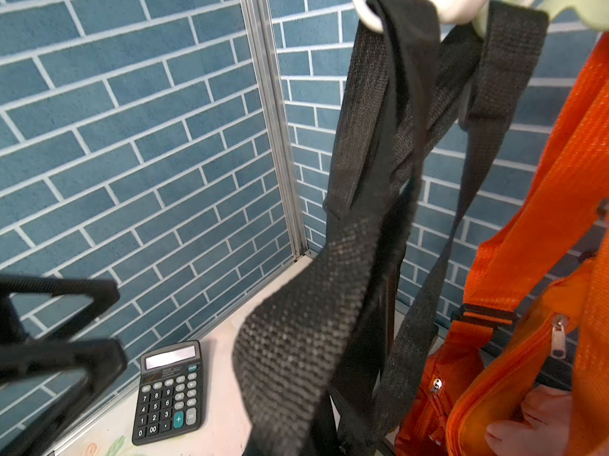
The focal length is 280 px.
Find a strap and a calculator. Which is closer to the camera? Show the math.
Strap: at (516, 27), depth ≈ 11.4 cm
Calculator: at (171, 383), depth ≈ 51.2 cm
Comparison: 11.4 < 51.2
Closer: strap
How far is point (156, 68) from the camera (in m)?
0.42
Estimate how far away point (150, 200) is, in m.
0.49
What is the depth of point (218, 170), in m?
0.55
